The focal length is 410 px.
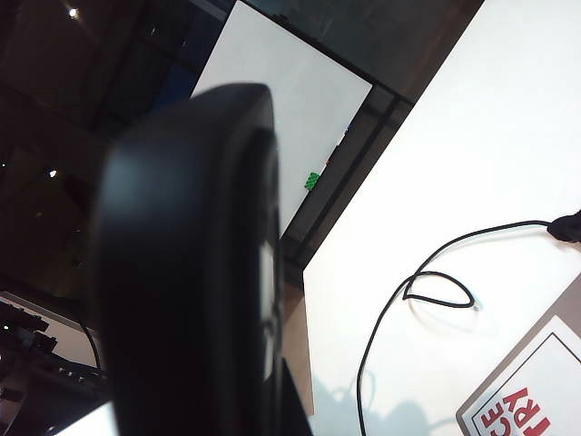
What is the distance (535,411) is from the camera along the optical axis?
231mm

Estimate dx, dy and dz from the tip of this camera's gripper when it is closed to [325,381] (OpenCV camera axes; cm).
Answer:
(4.7, 17.1, 42.9)

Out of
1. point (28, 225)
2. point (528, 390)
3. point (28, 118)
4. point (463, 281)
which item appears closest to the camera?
point (528, 390)

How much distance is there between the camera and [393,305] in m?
0.466

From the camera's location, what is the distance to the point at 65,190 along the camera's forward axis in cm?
360.3

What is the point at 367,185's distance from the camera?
2.487ft

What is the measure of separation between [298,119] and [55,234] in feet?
9.410

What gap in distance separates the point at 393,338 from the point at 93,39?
3.466 m

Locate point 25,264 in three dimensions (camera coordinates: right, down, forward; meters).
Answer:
(-2.336, 0.417, 3.590)

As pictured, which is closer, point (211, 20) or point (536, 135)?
point (536, 135)

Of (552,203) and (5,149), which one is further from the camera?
(5,149)

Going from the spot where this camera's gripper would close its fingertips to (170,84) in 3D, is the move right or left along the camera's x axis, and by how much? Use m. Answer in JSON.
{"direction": "left", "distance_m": 0.975}

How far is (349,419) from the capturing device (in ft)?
1.415

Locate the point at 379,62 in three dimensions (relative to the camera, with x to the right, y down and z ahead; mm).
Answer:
(593, -1100, 2952)

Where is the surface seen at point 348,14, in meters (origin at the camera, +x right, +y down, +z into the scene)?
(0.363, -1.397, 2.874)

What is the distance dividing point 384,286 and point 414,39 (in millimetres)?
2796

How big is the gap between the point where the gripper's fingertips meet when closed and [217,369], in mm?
55

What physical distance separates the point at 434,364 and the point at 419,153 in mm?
345

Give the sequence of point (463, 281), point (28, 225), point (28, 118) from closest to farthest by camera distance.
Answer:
1. point (463, 281)
2. point (28, 118)
3. point (28, 225)

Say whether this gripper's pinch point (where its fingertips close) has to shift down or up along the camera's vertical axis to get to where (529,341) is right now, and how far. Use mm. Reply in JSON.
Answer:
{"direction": "down", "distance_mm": 40}

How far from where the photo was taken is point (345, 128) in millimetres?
1983

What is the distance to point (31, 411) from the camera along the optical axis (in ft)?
0.773

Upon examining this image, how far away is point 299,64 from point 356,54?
4.043 feet

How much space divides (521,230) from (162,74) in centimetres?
333.3

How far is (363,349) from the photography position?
0.478 m

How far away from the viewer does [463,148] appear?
0.501 meters

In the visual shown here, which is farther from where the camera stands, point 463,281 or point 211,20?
point 211,20
